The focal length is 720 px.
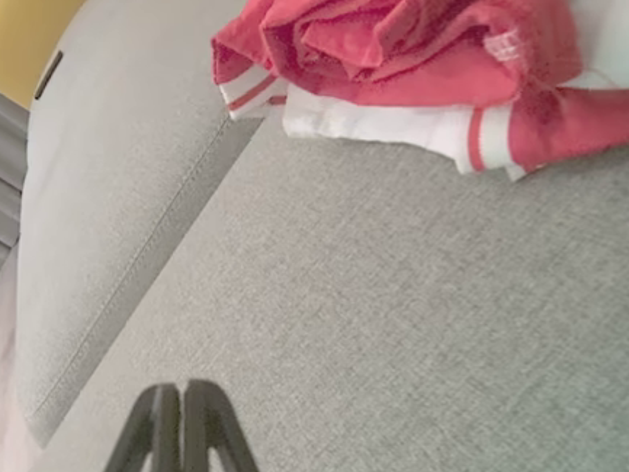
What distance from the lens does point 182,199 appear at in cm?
65.1

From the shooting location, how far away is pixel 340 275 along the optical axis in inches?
10.31

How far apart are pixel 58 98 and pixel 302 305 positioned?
55.71 inches

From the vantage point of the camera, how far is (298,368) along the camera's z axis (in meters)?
0.250

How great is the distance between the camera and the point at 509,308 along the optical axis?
7.74 inches

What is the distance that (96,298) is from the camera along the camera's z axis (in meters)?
0.662

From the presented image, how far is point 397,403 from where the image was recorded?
0.205m

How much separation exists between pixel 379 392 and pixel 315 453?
0.091ft

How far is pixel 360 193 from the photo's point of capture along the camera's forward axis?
28.2cm

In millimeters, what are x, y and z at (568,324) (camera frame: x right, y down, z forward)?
(59, 22, 181)

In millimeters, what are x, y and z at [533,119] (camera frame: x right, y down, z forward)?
(54, -28, 203)

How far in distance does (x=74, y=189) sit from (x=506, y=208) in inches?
27.91

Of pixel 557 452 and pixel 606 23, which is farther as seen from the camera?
pixel 606 23

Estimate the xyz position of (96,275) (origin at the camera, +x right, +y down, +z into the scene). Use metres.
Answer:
(-0.209, 0.036, 0.674)

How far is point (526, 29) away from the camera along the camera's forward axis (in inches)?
7.14

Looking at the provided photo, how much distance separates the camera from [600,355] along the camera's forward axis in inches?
6.72

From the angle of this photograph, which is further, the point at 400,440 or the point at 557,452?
the point at 400,440

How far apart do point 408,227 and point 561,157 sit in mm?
57

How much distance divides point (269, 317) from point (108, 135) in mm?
631

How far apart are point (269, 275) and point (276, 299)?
18 mm
